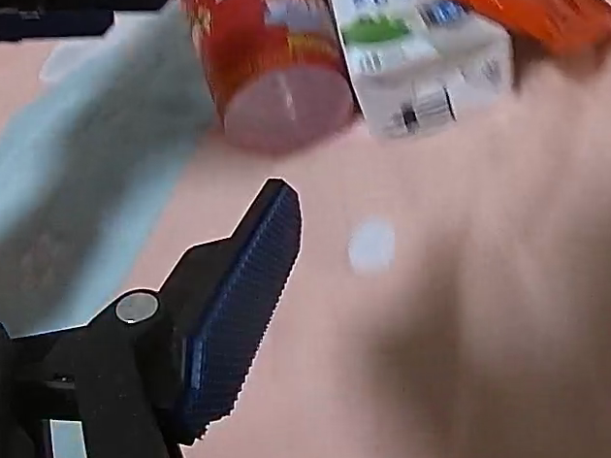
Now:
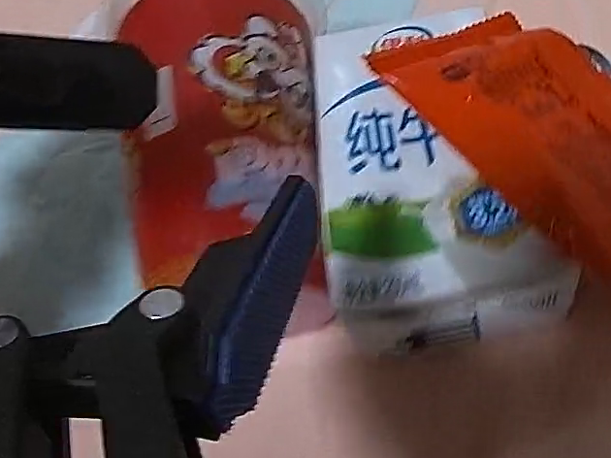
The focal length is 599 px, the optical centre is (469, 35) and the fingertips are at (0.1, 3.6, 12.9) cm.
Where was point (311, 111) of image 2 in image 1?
out of view
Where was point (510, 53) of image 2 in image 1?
out of view
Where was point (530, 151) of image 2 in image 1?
out of view
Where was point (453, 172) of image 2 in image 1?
out of view
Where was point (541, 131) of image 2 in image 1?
out of view
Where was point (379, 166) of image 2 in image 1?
[372, 0]
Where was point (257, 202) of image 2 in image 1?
[296, 22]
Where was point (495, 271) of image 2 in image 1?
[455, 42]
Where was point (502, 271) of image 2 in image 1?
[460, 42]
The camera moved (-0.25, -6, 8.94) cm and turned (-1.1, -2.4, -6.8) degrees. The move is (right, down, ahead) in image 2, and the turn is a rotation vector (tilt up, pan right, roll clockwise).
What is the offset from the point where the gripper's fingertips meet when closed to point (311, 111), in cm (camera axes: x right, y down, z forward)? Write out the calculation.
In image 1: out of view, so can't triangulate
Depth by eye: about 18.3 cm
Right of the camera: about -5.0 cm
Down from the camera: about 2.4 cm
From the fingertips = (right, down, depth) - fingertips = (-5.0, 2.4, 18.3) - (0.1, 3.6, 12.9) = (-5.1, -1.2, 5.4) cm
Would the fingertips close on that exact spot? no
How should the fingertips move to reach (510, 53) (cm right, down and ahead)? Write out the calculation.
In image 1: out of view, so can't triangulate
Depth by eye: about 18.3 cm
Right of the camera = (x - centre x) * depth / focal length = (510 - 469) * 18.3 / 599 = 1.3 cm
Down from the camera = (y - centre y) * depth / focal length = (53 - 35) * 18.3 / 599 = 0.5 cm
From the fingertips = (right, down, depth) - fingertips = (1.3, 0.5, 18.3) - (0.1, 3.6, 12.9) = (1.2, -3.1, 5.4) cm
Would the fingertips close on that exact spot? no
